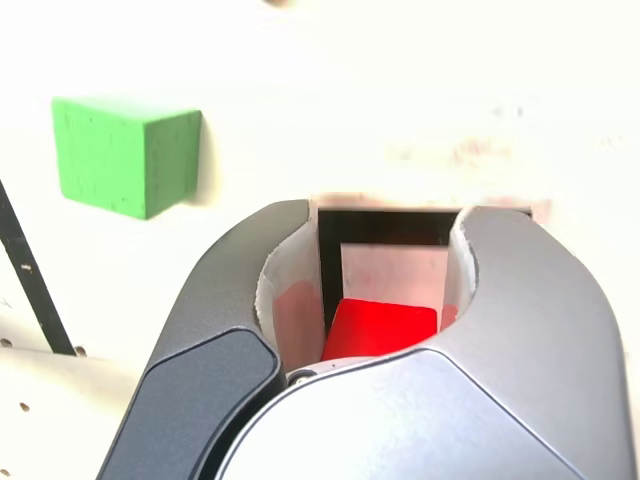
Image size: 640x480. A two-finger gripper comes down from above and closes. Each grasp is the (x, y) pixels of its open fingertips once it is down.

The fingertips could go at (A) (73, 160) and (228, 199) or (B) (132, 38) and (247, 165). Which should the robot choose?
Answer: A

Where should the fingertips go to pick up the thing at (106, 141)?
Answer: [[93, 86], [194, 208]]

